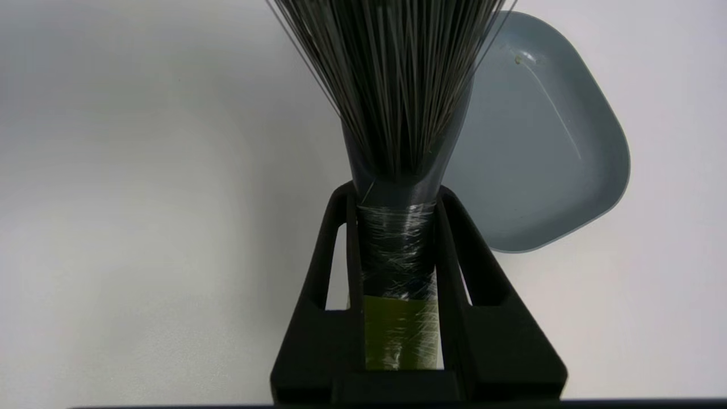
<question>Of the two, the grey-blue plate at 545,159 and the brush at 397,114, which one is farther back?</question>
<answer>grey-blue plate</answer>
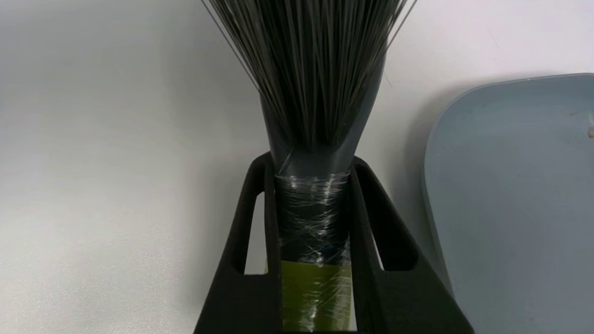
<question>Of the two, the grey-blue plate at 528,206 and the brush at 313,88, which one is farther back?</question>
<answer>grey-blue plate</answer>
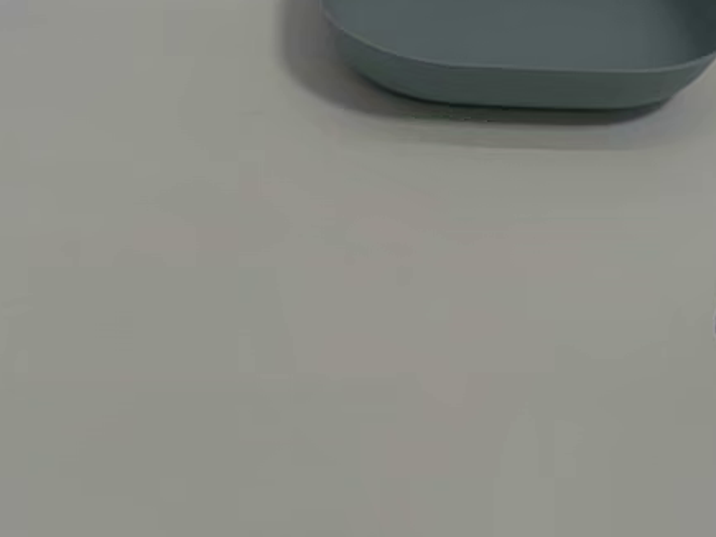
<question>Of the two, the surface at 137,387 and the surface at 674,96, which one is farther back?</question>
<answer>surface at 674,96</answer>
